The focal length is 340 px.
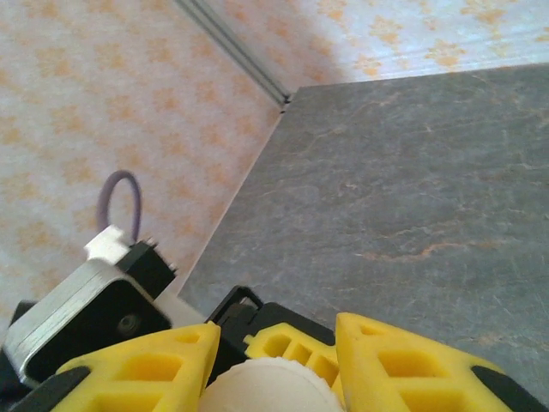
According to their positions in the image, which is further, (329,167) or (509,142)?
(329,167)

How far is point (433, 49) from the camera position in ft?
1.628

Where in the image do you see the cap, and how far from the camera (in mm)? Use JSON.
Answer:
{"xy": [265, 390], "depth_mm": 82}

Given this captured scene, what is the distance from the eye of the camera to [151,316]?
5.17 inches

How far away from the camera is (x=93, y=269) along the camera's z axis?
12.6 centimetres

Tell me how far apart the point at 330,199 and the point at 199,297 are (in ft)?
1.074

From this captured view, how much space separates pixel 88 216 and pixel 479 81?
71.3 cm

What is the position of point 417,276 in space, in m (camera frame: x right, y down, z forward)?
(0.167, 0.088, 0.401)

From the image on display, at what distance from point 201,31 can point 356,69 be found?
1.127ft

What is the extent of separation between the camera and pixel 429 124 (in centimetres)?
49.6

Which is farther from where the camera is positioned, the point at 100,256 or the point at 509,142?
the point at 509,142

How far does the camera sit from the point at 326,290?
47.6 centimetres

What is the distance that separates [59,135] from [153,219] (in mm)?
240

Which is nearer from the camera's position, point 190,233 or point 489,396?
point 489,396

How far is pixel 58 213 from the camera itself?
62.5cm

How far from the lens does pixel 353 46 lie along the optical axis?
0.580 m

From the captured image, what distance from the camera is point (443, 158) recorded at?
1.488 feet

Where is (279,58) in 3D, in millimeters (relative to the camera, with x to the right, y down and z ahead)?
(3, -316, 733)
